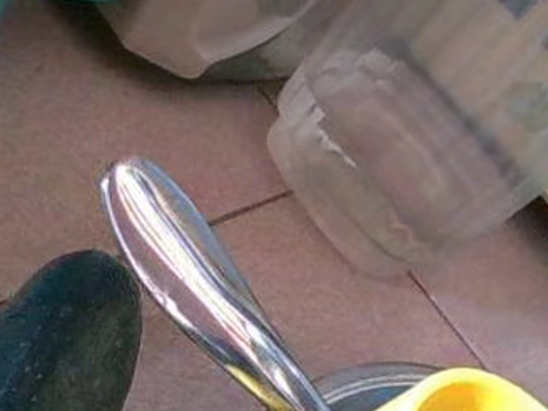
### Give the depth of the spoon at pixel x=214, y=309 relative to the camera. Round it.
12 centimetres

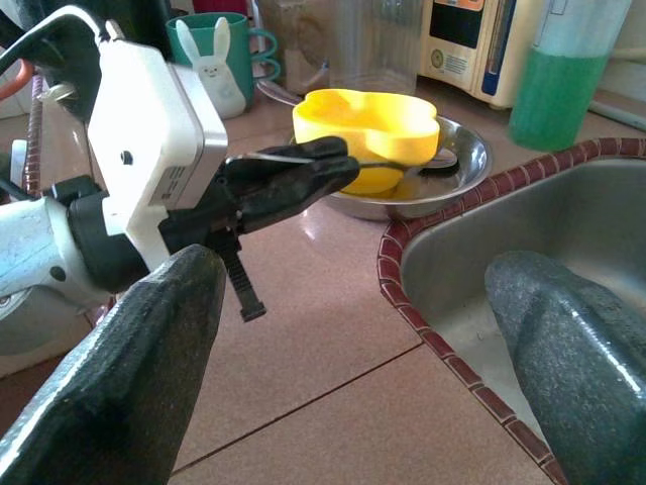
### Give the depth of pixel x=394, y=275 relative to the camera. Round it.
26 centimetres

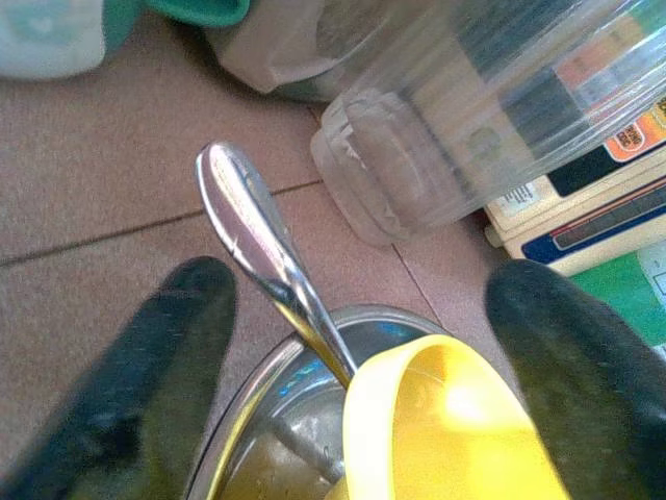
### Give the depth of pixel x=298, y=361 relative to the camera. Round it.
12 centimetres

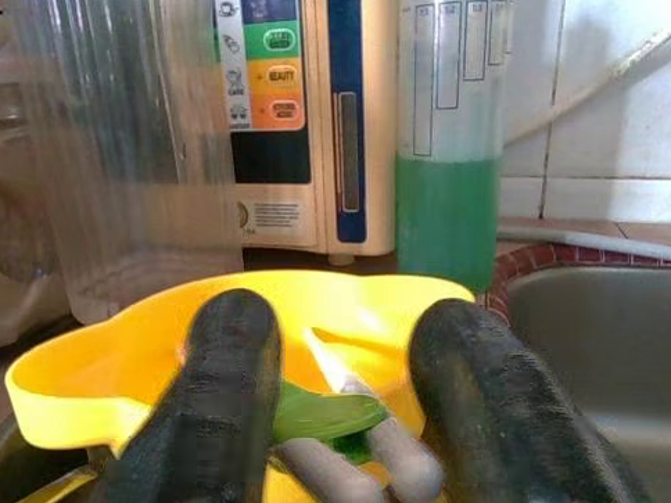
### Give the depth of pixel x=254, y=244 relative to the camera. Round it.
37 centimetres

